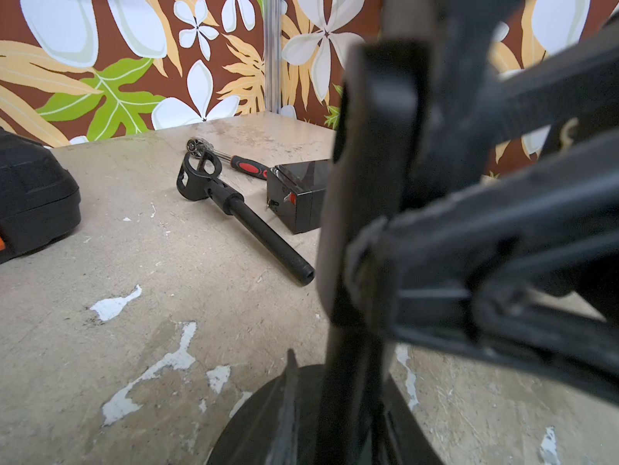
In a straight line, how far is the small black box at pixel x=296, y=198 from the fingertips? Reply in plain English. Distance from the fingertips to the small black box at pixel x=296, y=198: 18.6 cm.
How far should the hand move laterally to line up with the slim pole at pixel x=258, y=224? Reply in plain English. Taken left-right from the claw, the slim pole at pixel x=258, y=224 is located 7.5 cm left.
Along the tool's pointing axis, how far past the tip is the slim pole at pixel x=258, y=224? Reply in plain English. Along the gripper's pointing direction, the slim pole at pixel x=258, y=224 lies ahead of the fingertips by 15.9 cm.
